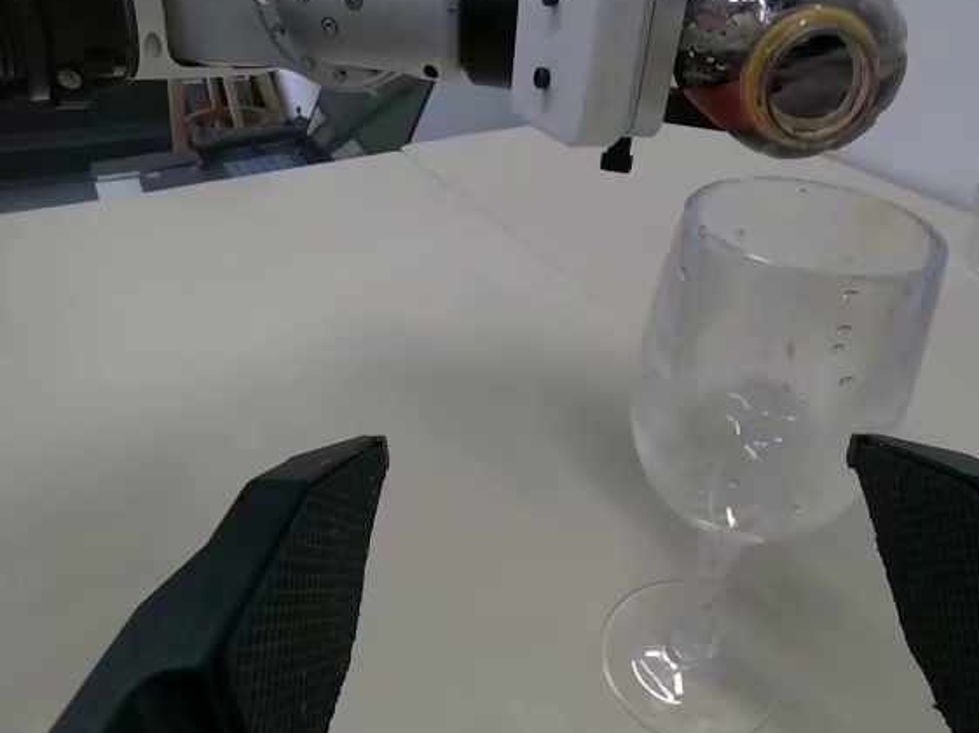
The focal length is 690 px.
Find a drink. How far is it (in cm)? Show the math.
Location: (822, 25)
Endpoints: (676, 66), (904, 66)
Span in the image = 904 - 676 = 228 px
Physical span ≈ 5.5 cm
Distance = focal length * physical span / span in the image = 690 * 5.5 / 228 = 16.6 cm
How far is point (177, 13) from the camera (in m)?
0.22
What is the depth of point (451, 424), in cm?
35.8
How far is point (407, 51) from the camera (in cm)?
22.0
